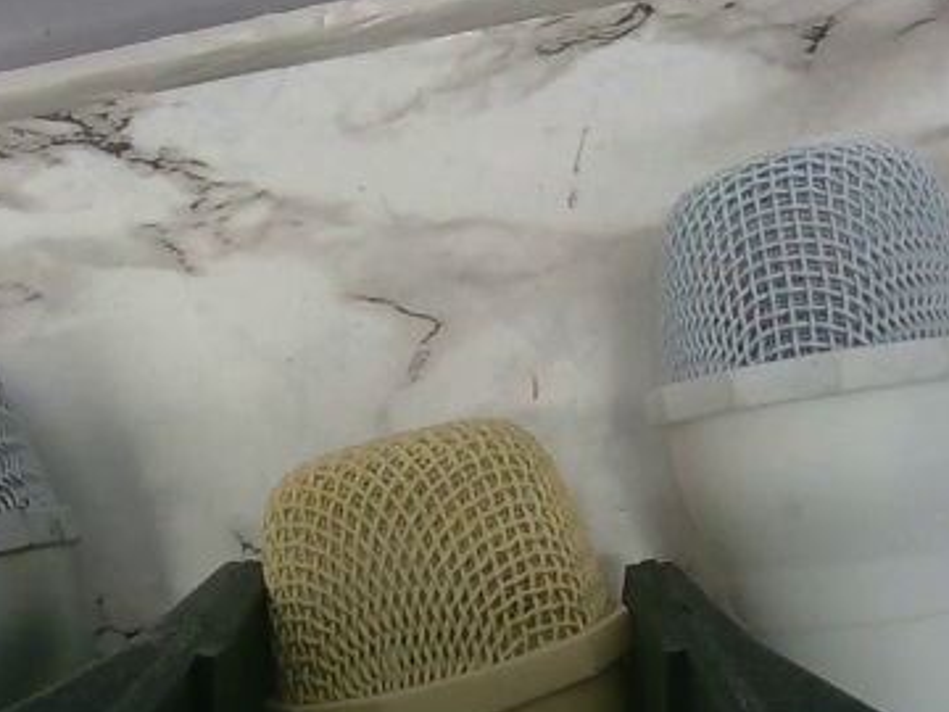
**To bring the white microphone at (823, 341) to the middle of the view, should the image content be dragged right or left? Return JSON.**
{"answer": "left"}

**Suppose the photo fades out column by column, beginning on the right. Is the white microphone at (823, 341) gone before the middle of the picture? Return JSON.**
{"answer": "yes"}

